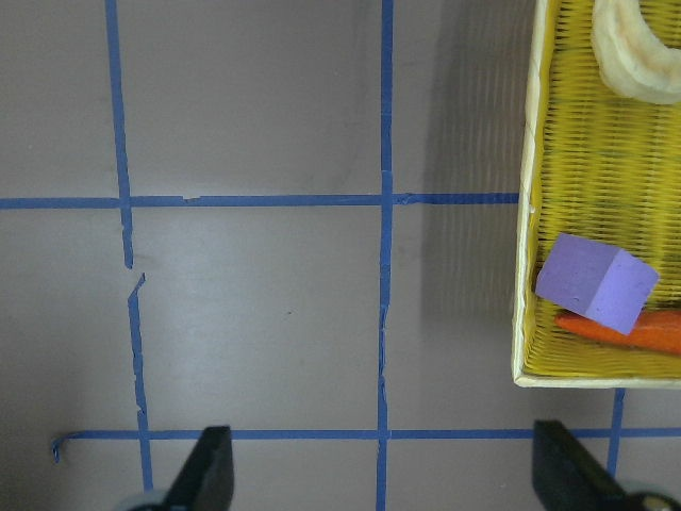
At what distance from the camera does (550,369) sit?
1.358ft

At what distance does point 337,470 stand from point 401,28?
0.43 metres

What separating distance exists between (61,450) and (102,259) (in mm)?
208

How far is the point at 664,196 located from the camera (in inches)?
17.65

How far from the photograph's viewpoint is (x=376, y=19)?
1.408ft

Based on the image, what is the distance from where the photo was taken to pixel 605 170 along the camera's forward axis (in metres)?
0.44

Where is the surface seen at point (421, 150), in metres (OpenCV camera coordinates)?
(0.073, -0.097, 0.448)

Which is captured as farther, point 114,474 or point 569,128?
point 114,474

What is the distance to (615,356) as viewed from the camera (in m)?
0.44

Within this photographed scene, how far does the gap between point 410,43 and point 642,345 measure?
0.34 m

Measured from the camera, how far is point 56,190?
458 millimetres

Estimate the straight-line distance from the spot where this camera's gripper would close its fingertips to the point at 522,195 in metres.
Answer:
0.28

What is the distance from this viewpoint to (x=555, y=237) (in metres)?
0.45

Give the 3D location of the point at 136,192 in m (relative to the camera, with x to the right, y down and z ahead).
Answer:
(-0.190, -0.061, 0.458)

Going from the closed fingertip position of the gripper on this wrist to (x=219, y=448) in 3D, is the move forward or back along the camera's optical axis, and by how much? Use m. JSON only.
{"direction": "back", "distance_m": 0.028}

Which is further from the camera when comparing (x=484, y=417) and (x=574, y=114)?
(x=484, y=417)

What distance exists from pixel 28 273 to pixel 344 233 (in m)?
0.30

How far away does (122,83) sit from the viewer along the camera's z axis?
44.1 cm

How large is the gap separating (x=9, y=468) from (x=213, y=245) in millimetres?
324

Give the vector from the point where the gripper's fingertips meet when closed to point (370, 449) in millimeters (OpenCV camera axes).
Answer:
(17, 136, 338)

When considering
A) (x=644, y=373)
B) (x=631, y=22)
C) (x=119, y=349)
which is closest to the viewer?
(x=631, y=22)

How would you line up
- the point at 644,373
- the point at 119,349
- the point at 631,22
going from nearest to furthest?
1. the point at 631,22
2. the point at 644,373
3. the point at 119,349

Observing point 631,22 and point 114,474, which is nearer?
point 631,22

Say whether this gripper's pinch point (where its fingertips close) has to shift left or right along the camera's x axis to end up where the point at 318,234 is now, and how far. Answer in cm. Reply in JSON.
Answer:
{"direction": "left", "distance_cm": 3.4}

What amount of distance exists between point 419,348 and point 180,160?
0.29 meters

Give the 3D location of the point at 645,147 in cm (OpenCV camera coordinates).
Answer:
(27.2, -9.8, 44.0)

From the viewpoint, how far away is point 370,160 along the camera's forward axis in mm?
450
